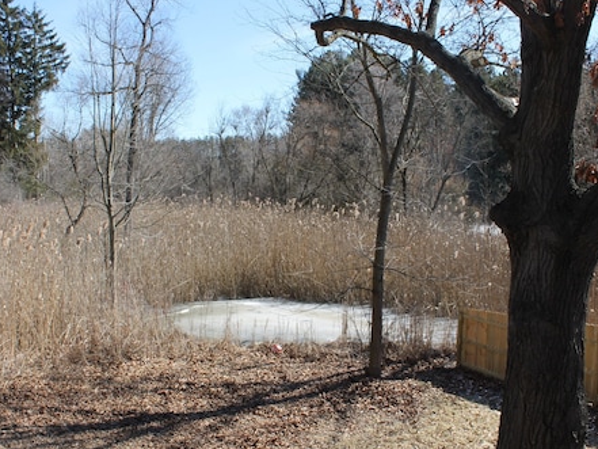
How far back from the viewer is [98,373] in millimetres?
6045

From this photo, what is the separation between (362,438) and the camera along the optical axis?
4695 mm

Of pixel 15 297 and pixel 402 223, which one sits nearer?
pixel 15 297

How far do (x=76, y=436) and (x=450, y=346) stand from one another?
12.8 feet

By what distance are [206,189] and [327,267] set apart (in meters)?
17.3

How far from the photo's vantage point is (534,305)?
8.46ft

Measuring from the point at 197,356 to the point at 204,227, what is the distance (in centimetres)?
499

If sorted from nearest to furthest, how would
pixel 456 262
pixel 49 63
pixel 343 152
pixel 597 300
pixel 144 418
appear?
pixel 144 418
pixel 597 300
pixel 456 262
pixel 343 152
pixel 49 63

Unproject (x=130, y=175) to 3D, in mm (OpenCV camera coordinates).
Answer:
(-1880, -545, 7849)

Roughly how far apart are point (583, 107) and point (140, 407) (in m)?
7.00

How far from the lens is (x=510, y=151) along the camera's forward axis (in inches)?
110

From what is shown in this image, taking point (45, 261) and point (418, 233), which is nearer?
point (45, 261)

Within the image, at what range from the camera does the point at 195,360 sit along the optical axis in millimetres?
6580

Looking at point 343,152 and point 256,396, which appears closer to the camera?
point 256,396

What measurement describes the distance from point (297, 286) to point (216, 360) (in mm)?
3880

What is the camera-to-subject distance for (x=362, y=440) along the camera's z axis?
184 inches

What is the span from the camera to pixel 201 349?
6902 mm

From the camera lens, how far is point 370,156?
15.9m

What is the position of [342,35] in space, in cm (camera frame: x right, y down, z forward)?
(31, -134, 508)

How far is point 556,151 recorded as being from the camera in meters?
2.64

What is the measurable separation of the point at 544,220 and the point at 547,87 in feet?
1.64

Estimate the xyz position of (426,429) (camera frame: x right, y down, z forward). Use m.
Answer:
(0.89, 1.43, 4.90)

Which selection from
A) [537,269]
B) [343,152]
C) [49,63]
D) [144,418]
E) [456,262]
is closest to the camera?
[537,269]
